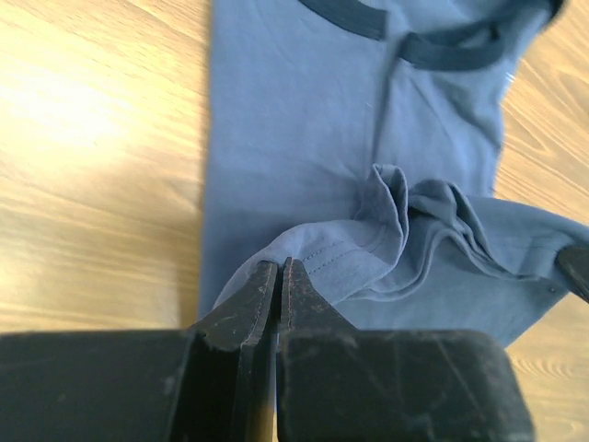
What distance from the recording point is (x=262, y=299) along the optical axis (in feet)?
0.32

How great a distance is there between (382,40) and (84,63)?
183 mm

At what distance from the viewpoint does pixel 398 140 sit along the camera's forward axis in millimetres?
260

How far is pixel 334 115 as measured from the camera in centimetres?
23.7

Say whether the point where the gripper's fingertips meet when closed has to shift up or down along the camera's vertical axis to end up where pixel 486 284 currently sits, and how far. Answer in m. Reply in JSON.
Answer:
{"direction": "down", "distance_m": 0.022}

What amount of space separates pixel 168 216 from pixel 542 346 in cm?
41.5

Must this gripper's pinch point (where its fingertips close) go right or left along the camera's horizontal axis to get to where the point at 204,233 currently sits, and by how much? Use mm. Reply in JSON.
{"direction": "left", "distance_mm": 47}

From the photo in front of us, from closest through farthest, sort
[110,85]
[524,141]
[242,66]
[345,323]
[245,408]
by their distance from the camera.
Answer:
[245,408] < [345,323] < [110,85] < [242,66] < [524,141]

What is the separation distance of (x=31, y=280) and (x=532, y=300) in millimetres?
296

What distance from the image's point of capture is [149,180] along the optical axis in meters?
0.20

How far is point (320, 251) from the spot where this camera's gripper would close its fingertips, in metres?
0.03

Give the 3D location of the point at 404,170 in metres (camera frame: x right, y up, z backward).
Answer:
(0.079, 0.041, -0.265)

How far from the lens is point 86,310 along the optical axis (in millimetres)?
189

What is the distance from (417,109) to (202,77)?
0.513ft

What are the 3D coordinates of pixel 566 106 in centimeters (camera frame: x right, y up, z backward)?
(26.8, 11.9, -35.5)

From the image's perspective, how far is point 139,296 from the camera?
0.656 ft

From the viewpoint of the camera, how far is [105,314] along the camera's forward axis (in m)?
0.19

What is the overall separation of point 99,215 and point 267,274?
0.383ft

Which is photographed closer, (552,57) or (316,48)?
(316,48)

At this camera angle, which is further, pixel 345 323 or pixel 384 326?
pixel 384 326

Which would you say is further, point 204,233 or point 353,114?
point 353,114

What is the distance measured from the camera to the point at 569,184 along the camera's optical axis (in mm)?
374

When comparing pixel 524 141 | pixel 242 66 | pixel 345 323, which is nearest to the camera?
pixel 345 323

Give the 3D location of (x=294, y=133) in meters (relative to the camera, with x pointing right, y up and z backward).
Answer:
(-0.001, 0.058, -0.226)

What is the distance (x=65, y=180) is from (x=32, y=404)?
178mm

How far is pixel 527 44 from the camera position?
300mm

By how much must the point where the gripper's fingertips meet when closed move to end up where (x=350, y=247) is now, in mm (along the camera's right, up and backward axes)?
(33, 6, -33)
